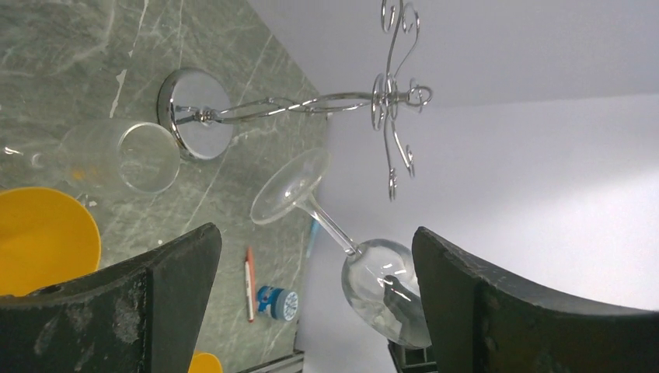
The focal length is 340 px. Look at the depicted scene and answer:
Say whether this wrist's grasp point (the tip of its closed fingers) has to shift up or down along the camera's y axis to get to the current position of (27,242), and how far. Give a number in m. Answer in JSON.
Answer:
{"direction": "down", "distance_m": 0.022}

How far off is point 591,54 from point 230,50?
71.6cm

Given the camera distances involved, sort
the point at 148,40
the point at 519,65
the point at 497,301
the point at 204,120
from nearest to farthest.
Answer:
the point at 497,301 → the point at 148,40 → the point at 204,120 → the point at 519,65

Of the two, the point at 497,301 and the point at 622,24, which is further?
the point at 622,24

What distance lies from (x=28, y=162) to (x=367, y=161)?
775mm

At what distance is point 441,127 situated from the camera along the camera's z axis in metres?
0.93

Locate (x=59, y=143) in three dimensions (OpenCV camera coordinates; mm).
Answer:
(-294, -49, 362)

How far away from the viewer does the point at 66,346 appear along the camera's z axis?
0.06 meters

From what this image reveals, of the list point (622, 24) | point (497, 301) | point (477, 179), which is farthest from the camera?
point (477, 179)

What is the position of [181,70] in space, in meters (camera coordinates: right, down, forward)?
(-0.220, -0.177, 0.499)

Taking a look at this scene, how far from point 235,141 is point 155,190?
1.217 feet

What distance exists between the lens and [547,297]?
0.232ft

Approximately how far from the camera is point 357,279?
26.2 cm

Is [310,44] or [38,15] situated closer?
[38,15]

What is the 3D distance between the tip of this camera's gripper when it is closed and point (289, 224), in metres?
0.69

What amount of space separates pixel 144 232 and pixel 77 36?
24.9cm

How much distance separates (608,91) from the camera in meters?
0.78

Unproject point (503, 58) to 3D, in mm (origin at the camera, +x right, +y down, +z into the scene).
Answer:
(377, -279, 715)

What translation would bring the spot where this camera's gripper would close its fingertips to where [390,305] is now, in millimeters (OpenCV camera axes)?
(53, 72, 105)

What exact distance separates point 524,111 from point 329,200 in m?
0.57

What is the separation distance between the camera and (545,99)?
837 millimetres

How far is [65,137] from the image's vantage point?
0.36 m

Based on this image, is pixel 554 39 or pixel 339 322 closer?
pixel 554 39

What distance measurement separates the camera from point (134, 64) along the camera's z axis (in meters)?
0.44

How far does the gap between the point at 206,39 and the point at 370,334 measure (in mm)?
751

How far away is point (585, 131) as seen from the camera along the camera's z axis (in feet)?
2.61

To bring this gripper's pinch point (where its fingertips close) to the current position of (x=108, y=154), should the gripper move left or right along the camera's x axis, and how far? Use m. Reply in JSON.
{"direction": "left", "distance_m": 0.156}
